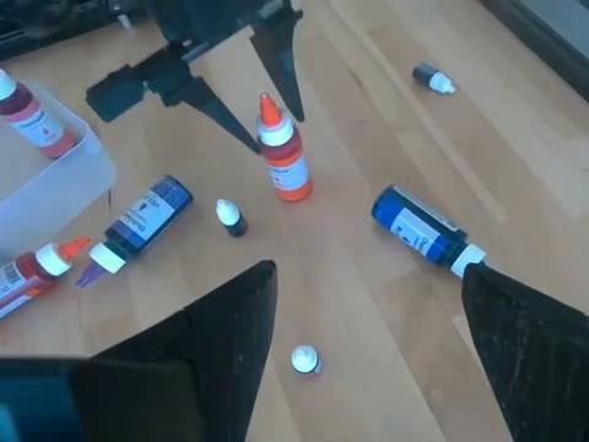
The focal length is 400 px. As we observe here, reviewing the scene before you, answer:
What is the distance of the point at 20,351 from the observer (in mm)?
355

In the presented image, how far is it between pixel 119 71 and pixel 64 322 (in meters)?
0.228

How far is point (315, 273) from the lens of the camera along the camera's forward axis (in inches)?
13.44

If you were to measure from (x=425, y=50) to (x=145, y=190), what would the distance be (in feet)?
1.124

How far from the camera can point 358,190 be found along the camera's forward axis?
0.373 meters

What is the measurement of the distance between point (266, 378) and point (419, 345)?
119 millimetres

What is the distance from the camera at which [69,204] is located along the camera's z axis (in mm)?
393

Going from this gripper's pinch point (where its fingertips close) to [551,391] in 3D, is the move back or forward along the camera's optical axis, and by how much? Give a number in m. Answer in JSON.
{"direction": "back", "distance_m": 0.042}

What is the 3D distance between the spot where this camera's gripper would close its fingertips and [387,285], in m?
0.227

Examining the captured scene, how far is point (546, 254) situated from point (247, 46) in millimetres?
407

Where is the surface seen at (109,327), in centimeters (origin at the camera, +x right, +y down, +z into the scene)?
(-15.5, 9.0, 35.1)

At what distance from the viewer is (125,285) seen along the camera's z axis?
36.8 cm

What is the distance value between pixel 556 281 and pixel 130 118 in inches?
18.11

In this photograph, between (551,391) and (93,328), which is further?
(93,328)

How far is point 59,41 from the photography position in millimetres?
568

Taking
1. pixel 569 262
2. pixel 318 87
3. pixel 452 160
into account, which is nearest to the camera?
pixel 569 262

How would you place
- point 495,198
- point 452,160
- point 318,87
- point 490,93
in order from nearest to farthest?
point 495,198 → point 452,160 → point 490,93 → point 318,87

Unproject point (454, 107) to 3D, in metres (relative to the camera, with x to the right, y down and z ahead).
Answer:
(0.166, -0.118, 0.401)

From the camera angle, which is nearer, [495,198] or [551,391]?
[551,391]

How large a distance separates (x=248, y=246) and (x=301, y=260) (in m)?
0.051

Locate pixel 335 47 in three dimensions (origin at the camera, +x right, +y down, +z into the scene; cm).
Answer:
(5.0, -20.7, 47.3)

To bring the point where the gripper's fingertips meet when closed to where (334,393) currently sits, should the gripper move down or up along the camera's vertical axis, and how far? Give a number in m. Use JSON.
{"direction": "down", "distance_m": 0.109}

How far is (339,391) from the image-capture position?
294 mm

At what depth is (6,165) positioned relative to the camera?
46.3 cm

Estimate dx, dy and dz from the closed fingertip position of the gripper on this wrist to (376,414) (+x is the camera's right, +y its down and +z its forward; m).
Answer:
(0.038, 0.120, 0.174)

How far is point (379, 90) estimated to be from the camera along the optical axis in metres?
0.429

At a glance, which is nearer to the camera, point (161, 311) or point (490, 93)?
point (161, 311)
